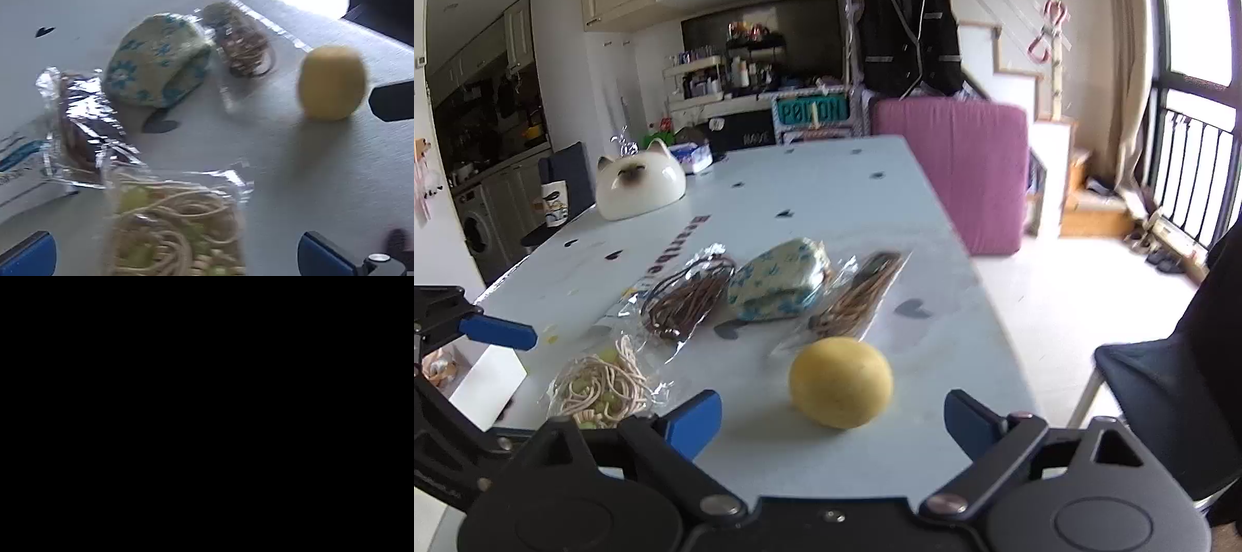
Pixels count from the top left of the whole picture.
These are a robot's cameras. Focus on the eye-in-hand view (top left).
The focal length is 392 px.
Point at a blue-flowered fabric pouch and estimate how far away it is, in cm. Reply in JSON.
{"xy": [157, 66], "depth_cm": 29.8}
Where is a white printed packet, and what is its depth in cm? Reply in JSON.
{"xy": [19, 176], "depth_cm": 26.6}
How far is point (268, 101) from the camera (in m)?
0.290
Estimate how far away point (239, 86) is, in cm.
31.0
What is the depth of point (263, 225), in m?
0.217
